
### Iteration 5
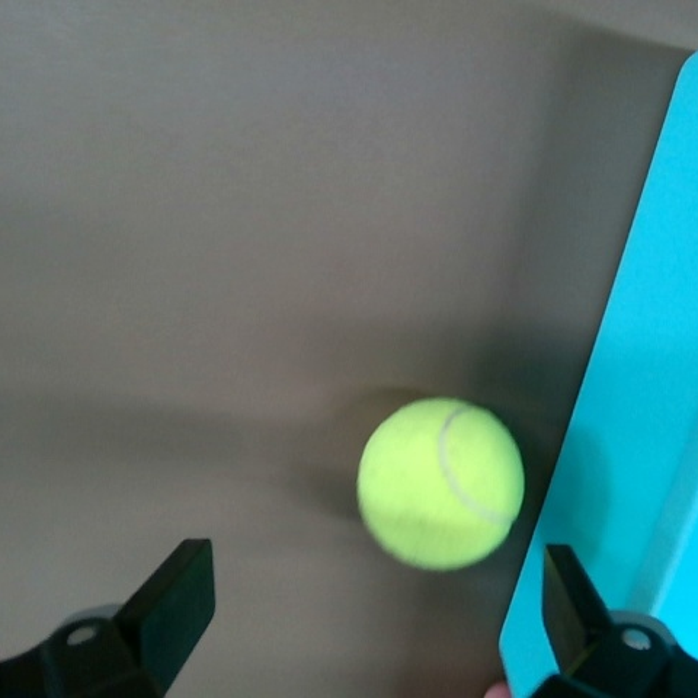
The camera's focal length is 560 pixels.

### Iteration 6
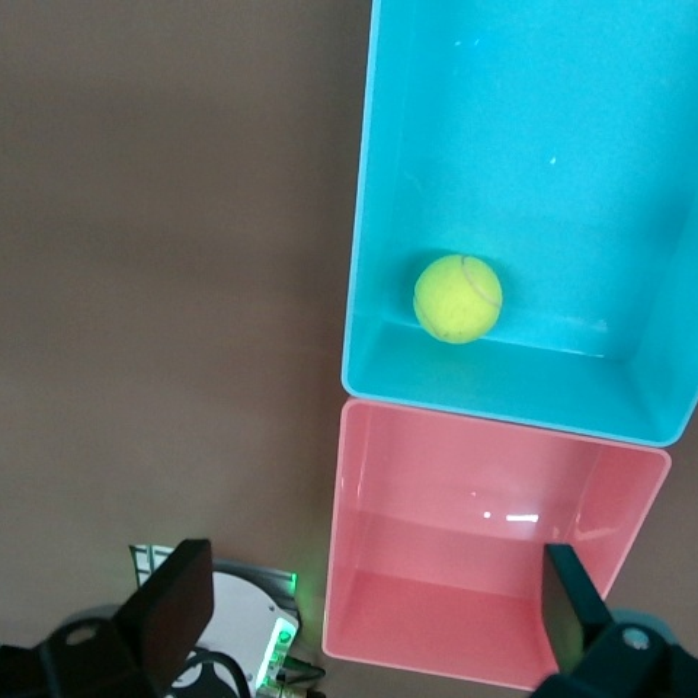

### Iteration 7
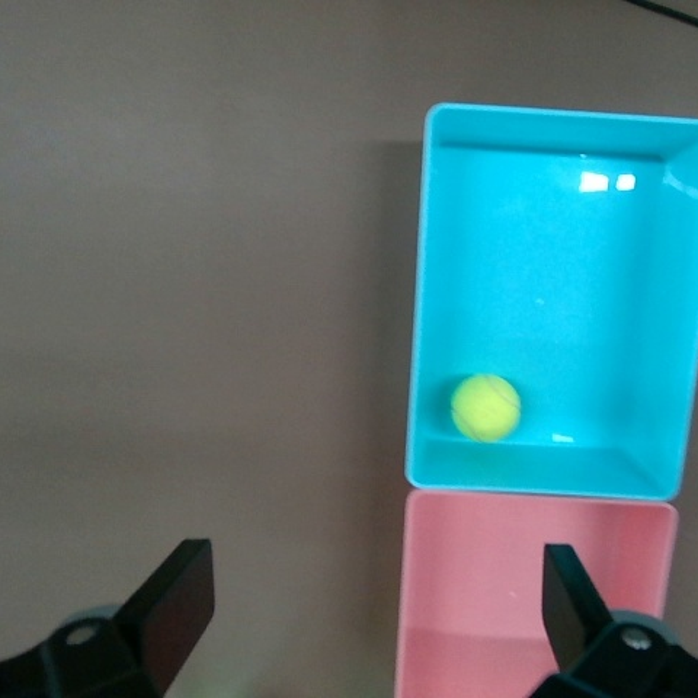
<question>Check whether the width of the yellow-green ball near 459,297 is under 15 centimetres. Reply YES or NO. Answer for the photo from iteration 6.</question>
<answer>YES</answer>
